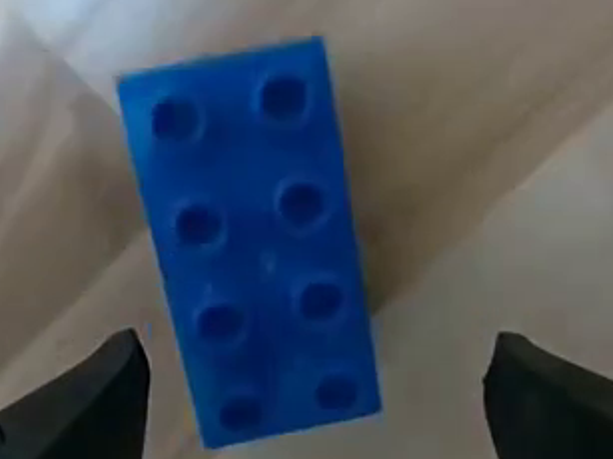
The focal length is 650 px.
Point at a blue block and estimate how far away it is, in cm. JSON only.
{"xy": [252, 236], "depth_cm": 9.9}
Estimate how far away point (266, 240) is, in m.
0.099
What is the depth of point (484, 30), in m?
0.117
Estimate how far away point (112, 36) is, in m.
0.112
